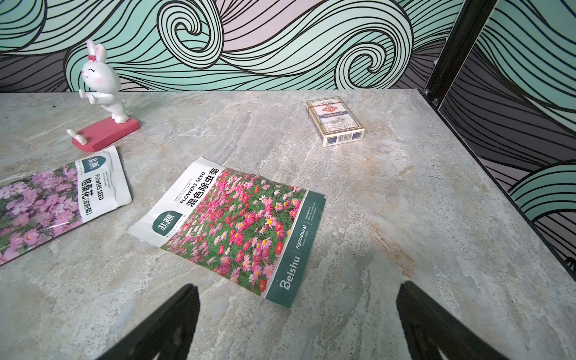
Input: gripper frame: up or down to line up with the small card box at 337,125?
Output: Up
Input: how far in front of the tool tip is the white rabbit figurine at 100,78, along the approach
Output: About 22.6 centimetres
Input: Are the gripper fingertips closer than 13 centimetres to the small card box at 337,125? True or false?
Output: False
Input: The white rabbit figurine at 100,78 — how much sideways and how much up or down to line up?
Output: Left 25.4 centimetres, then up 7.9 centimetres
